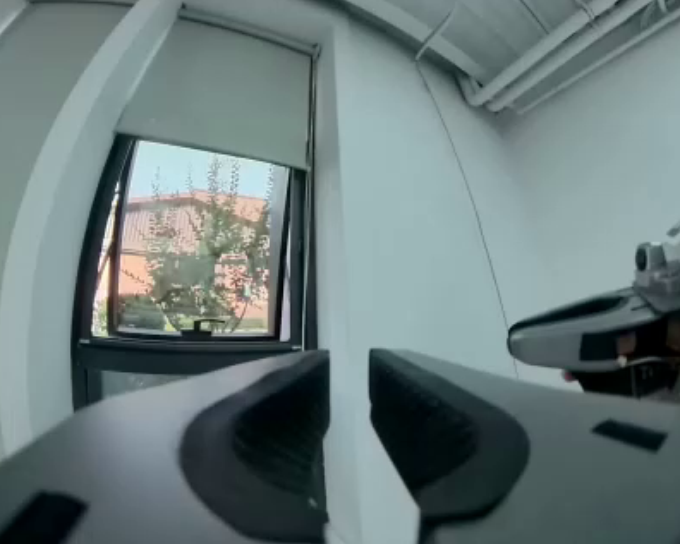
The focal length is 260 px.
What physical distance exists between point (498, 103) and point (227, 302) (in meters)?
2.021

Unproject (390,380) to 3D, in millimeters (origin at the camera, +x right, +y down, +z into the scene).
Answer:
(19, 42, 96)

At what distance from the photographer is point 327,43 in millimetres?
969

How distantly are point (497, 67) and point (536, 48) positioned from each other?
0.403 m

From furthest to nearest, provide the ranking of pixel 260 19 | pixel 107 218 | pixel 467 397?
pixel 260 19, pixel 107 218, pixel 467 397

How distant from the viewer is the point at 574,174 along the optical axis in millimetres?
1182

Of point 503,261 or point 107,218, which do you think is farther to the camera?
point 503,261

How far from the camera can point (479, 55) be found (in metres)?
1.269

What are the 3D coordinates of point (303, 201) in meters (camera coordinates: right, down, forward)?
(-0.147, -0.275, 0.984)

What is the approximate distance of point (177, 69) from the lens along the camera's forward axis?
737 millimetres

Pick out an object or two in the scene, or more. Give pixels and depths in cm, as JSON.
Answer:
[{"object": "white roller blind", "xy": [215, 90], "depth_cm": 80.5}]

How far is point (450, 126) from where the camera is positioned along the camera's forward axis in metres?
1.188

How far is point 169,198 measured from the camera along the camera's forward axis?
0.877 m

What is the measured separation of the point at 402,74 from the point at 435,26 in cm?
51.9

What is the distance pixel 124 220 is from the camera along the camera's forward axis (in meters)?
0.804

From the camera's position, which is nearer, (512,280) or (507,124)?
(512,280)

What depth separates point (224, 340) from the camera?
100.1cm

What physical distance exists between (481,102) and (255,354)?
1.925 metres
